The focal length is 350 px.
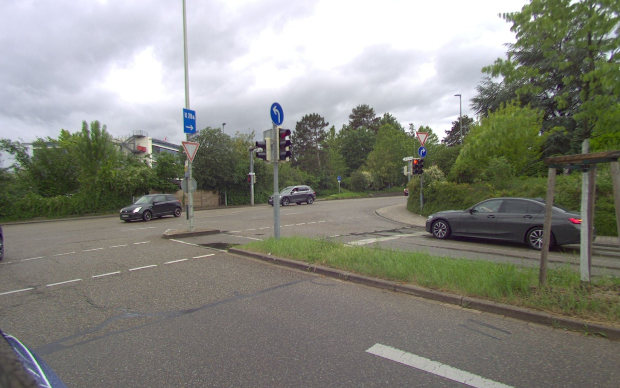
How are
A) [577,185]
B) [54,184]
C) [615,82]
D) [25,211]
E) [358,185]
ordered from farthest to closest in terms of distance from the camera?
[358,185] → [54,184] → [25,211] → [577,185] → [615,82]

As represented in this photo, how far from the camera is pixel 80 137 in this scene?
30135 mm

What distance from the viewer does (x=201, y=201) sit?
36.4 meters

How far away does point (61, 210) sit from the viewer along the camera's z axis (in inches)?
1136

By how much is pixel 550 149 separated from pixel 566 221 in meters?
21.6

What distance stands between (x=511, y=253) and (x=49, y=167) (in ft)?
124

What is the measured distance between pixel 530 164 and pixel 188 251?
18440 mm

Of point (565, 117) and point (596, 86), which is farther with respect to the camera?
point (565, 117)

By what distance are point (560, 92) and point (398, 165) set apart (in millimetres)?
50733

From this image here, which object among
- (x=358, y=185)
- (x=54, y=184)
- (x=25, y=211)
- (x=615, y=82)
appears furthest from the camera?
(x=358, y=185)

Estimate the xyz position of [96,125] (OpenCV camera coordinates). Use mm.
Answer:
(-18414, -5745, 30102)

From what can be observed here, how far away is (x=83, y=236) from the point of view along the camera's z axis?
50.4 ft

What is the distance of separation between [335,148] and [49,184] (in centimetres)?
5612

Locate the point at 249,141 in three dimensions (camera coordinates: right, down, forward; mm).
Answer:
(-7844, -6580, 44832)

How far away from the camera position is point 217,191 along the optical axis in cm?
3714

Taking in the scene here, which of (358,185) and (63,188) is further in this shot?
(358,185)

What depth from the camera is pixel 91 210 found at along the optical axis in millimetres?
30002

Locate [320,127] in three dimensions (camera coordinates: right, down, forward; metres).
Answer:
(1.85, -10.92, 58.27)

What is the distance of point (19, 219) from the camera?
1089 inches

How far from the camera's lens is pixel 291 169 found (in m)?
61.3

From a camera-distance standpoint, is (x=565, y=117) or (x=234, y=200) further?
(x=234, y=200)

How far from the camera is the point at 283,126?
9244 mm

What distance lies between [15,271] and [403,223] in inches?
573
